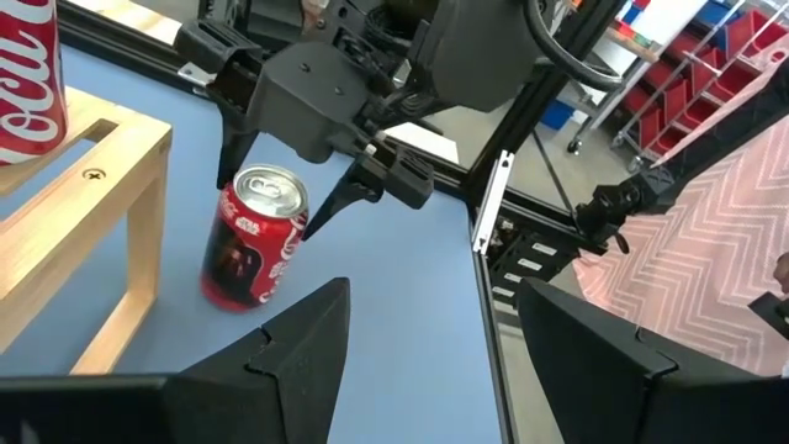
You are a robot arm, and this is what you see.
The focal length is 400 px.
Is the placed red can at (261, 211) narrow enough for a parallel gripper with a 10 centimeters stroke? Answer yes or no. Yes
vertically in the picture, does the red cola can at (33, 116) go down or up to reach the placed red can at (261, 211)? down
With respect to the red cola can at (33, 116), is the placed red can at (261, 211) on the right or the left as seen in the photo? right
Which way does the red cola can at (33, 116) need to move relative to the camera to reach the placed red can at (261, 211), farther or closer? farther
